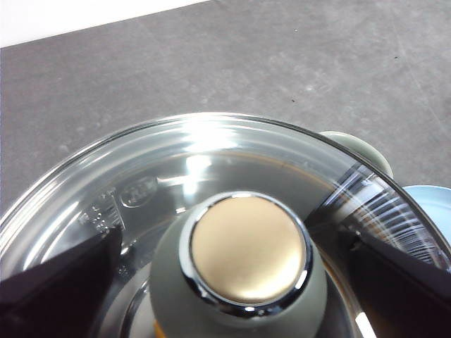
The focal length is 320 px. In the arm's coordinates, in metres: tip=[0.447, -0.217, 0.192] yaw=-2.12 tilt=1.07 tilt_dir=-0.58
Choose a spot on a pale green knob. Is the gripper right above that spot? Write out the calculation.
Pale green knob: at (243, 271)
Going straight down, the gripper lands at: (230, 233)
Offset right in the image ≈ 0.003 m
Offset up in the image ≈ -0.023 m
Image right, in the arm's axes = (cos(yaw), sin(yaw)) = (cos(-2.12), sin(-2.12)) = (-0.522, -0.853)
Image up, in the arm's axes = (-sin(yaw), cos(yaw)) = (0.853, -0.522)
Move = offset right × image right + offset up × image up = 0.003 × (-0.522, -0.853) + (-0.023) × (0.853, -0.522) = (-0.021, 0.009) m
Goal = tip + move = (0.447, -0.217) + (-0.021, 0.009) = (0.426, -0.208) m
Distance to move = √((-0.021)² + 0.009²) = 0.023 m
Lined up (within 0.02 m)? 0.023 ≥ 0.02, so no
